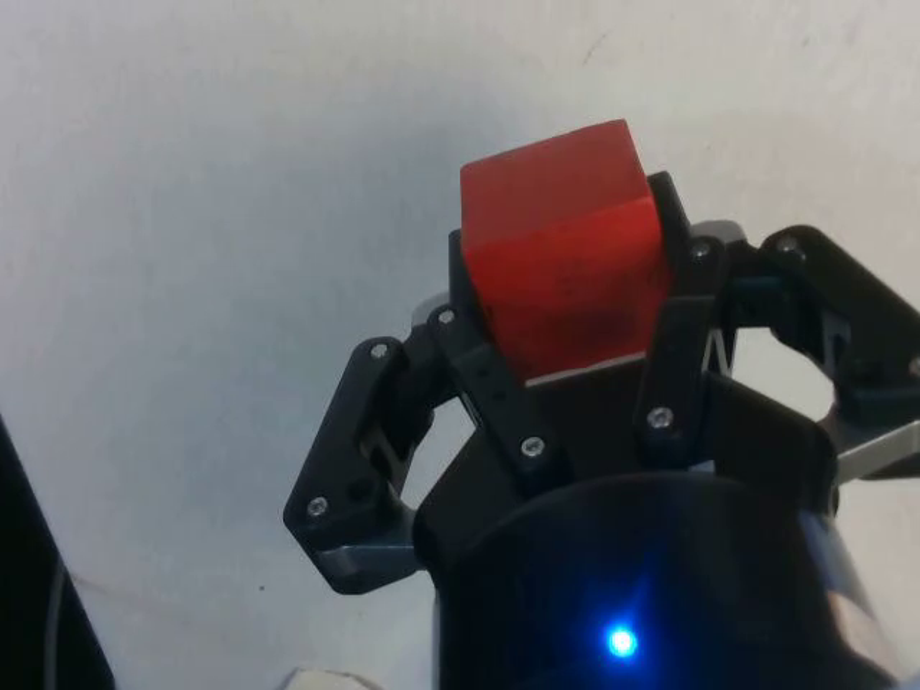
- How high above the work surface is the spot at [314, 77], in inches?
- 0.0 inches.
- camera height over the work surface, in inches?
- 14.0 inches.
